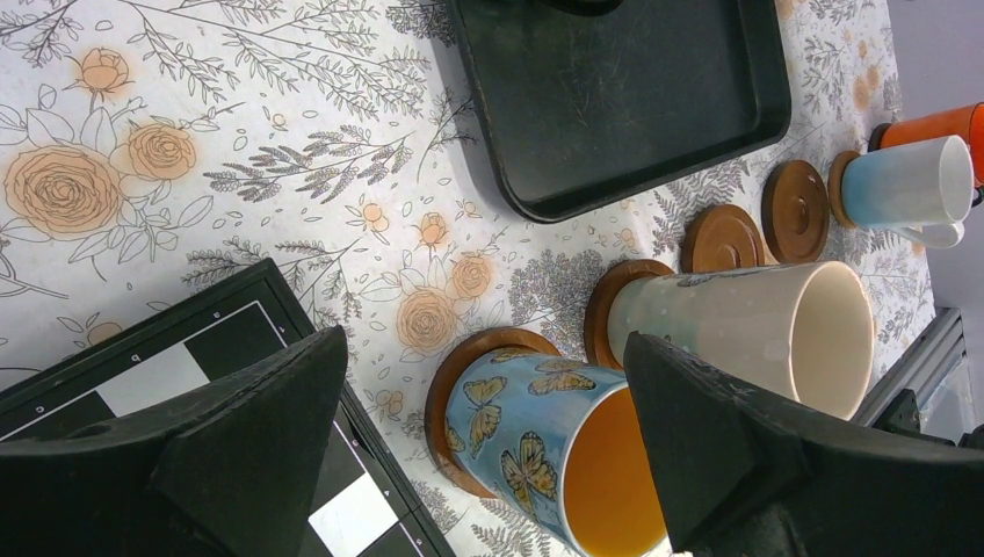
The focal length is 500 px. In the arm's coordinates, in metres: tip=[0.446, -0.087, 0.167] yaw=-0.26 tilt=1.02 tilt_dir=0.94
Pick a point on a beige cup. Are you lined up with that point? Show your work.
Beige cup: pixel (773, 322)
Going straight down, the gripper lands at: (350, 327)
Offset right in the picture ≈ 0.180 m
Offset up in the picture ≈ 0.004 m
Picture right, in the arm's axes = (cos(yaw), sin(yaw)) = (cos(-0.26), sin(-0.26)) = (0.966, -0.257)
Picture up, in the arm's axes = (-sin(yaw), cos(yaw)) = (0.257, 0.966)
Move = offset right * picture right + offset up * picture up = 0.180 * (0.966, -0.257) + 0.004 * (0.257, 0.966) = (0.175, -0.042) m
New position = tip + move = (0.446, -0.087) + (0.175, -0.042) = (0.621, -0.129) m
Length of the move = sqrt(0.175^2 + (-0.042)^2) = 0.180 m
Lined up (within 0.02 m)? 0.180 >= 0.02, so no
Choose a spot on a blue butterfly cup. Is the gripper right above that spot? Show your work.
Blue butterfly cup: pixel (541, 426)
Going straight down, the gripper lands at: (350, 327)
Offset right in the picture ≈ 0.058 m
Offset up in the picture ≈ -0.042 m
Picture right, in the arm's axes = (cos(yaw), sin(yaw)) = (cos(-0.26), sin(-0.26)) = (0.966, -0.257)
Picture up, in the arm's axes = (-sin(yaw), cos(yaw)) = (0.257, 0.966)
Move = offset right * picture right + offset up * picture up = 0.058 * (0.966, -0.257) + (-0.042) * (0.257, 0.966) = (0.045, -0.055) m
New position = tip + move = (0.446, -0.087) + (0.045, -0.055) = (0.491, -0.142) m
Length of the move = sqrt(0.045^2 + (-0.055)^2) = 0.071 m
Lined up (within 0.02 m)? 0.071 >= 0.02, so no
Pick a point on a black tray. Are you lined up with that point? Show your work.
Black tray: pixel (630, 95)
Going straight down, the gripper lands at: (350, 327)
Offset right in the picture ≈ 0.213 m
Offset up in the picture ≈ 0.178 m
Picture right, in the arm's axes = (cos(yaw), sin(yaw)) = (cos(-0.26), sin(-0.26)) = (0.966, -0.257)
Picture up, in the arm's axes = (-sin(yaw), cos(yaw)) = (0.257, 0.966)
Move = offset right * picture right + offset up * picture up = 0.213 * (0.966, -0.257) + 0.178 * (0.257, 0.966) = (0.252, 0.117) m
New position = tip + move = (0.446, -0.087) + (0.252, 0.117) = (0.698, 0.030) m
Length of the move = sqrt(0.252^2 + 0.117^2) = 0.278 m
Lined up (within 0.02 m)? 0.278 >= 0.02, so no
